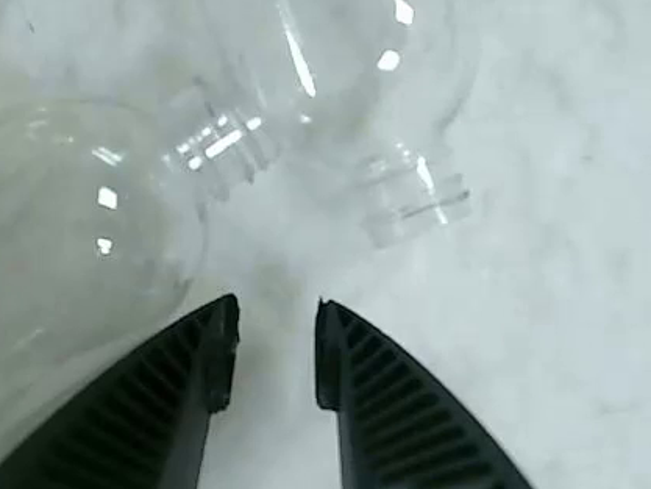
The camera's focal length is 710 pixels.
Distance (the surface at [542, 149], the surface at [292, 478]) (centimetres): 8.4
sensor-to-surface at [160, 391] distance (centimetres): 10.6
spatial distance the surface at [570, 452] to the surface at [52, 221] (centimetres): 11.4
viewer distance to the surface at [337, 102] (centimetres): 14.4
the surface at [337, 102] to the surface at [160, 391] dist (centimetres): 6.9
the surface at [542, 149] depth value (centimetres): 15.1
